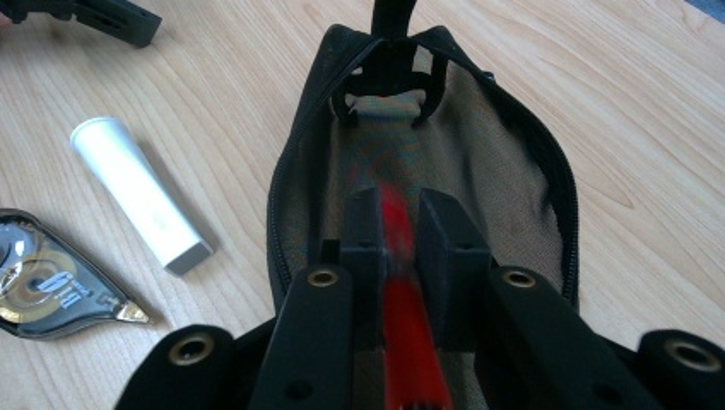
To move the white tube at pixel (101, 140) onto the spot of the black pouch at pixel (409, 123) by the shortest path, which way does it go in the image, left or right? Right
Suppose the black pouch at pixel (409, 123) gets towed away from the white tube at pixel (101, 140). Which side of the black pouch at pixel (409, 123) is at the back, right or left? Left
